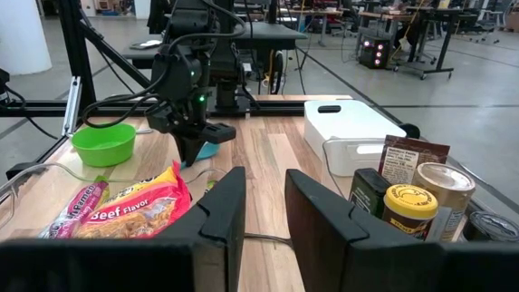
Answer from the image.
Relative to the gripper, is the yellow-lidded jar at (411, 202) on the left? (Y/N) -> N.
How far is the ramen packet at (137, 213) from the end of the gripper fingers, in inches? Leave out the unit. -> 7.8
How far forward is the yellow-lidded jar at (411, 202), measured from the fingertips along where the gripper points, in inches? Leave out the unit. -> 6.3
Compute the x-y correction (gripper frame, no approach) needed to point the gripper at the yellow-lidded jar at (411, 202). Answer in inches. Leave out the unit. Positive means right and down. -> [6.5, 4.7]
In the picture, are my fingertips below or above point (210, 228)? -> Above.
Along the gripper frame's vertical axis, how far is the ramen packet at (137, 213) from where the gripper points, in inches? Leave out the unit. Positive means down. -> 4.3
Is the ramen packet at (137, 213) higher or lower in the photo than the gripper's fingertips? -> Lower.
